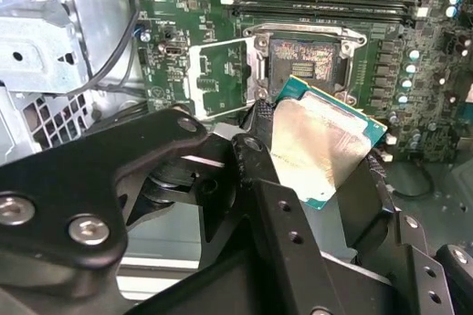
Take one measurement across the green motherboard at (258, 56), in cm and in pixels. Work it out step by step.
True size ≈ 28.4 cm
Opposite edges: (139, 56), (472, 56)
Apparent size = 472 - 139 = 333 px
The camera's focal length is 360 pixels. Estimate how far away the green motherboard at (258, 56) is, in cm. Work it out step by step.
Depth = focal length * true size / apparent size = 360 * 28.4 / 333 = 30.7 cm
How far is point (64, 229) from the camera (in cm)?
6.1
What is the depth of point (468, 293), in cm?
9.8
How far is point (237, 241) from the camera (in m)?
0.090
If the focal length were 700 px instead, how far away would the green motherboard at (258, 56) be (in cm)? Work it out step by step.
Depth = focal length * true size / apparent size = 700 * 28.4 / 333 = 59.7 cm
